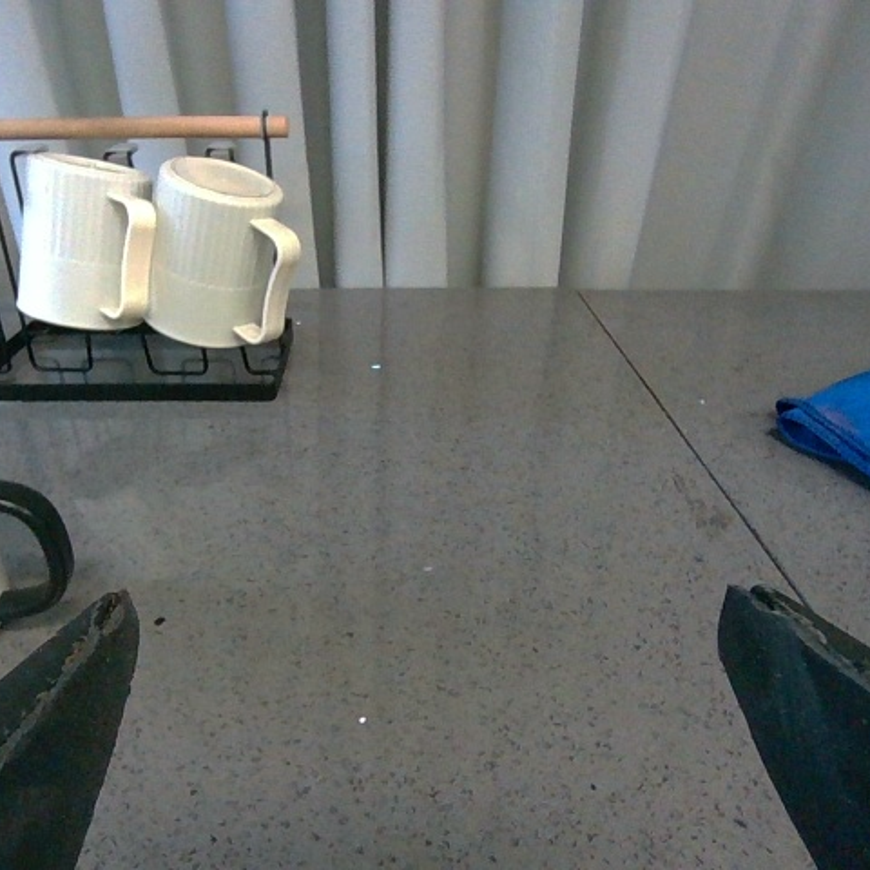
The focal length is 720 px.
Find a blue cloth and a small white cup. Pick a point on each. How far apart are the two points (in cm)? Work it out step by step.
Blue cloth: pixel (865, 421), depth ≈ 41.4 cm
Small white cup: pixel (87, 212), depth ≈ 43.5 cm
Gap in the image plane ≈ 47.4 cm
Depth gap = 43.5 - 41.4 = 2.1 cm
Distance = √(gap in the image plane² + depth gap²) = √(47.4² + 2.1²) = 47.4 cm
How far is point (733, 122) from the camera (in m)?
0.674
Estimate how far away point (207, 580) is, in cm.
34.3
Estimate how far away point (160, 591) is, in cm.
33.7
